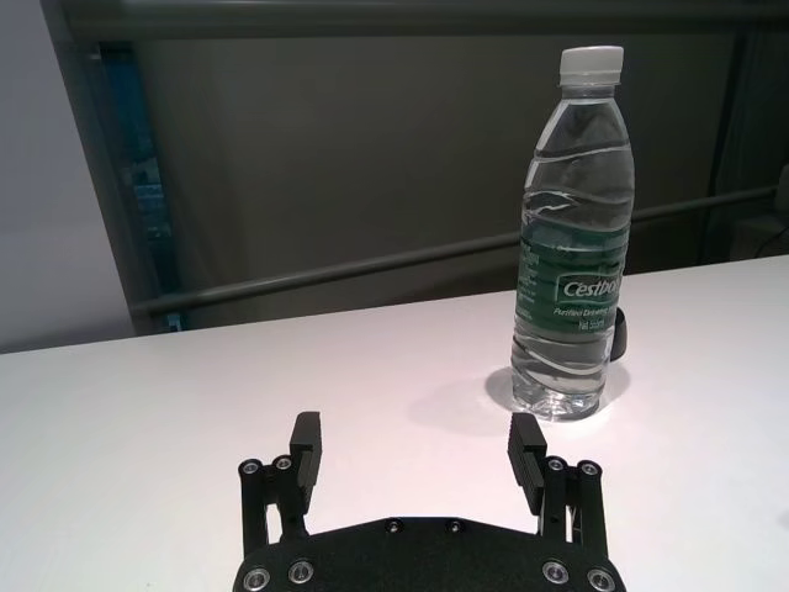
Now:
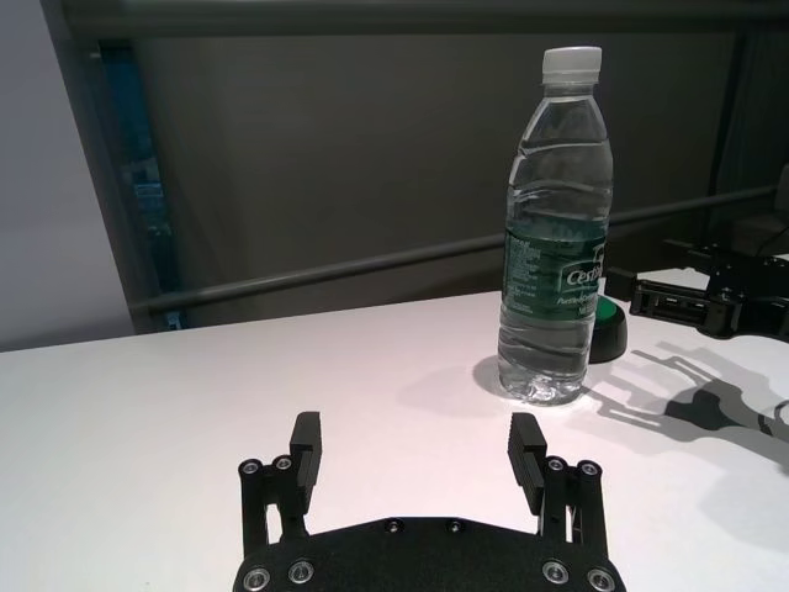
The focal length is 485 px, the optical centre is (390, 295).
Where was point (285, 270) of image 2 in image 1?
[286, 272]
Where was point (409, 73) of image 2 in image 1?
[412, 73]
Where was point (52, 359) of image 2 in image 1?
[52, 366]
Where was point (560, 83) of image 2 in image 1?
[579, 84]
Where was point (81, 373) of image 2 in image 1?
[82, 380]
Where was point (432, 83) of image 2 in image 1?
[435, 83]
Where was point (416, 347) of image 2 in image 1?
[424, 354]
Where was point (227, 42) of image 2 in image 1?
[228, 41]
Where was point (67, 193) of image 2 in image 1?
[67, 196]
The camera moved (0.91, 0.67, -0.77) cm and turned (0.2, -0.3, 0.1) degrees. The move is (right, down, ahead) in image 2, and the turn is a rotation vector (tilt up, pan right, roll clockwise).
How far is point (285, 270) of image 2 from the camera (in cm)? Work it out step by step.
Match in image 1: (286, 272)
Lens distortion: small
Without the rotation = (286, 272) rotated by (-0.2, 0.3, -0.1) degrees = (289, 274)
Shift in x = 289 - 285 = 4 px, too small to triangulate
Estimated depth: about 91.8 cm
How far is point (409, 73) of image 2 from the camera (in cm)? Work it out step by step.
Match in image 1: (412, 73)
Lens distortion: small
Without the rotation = (412, 73) rotated by (-0.2, 0.3, -0.1) degrees = (414, 75)
Shift in x = 414 - 409 = 5 px, too small to triangulate
Estimated depth: about 85.7 cm
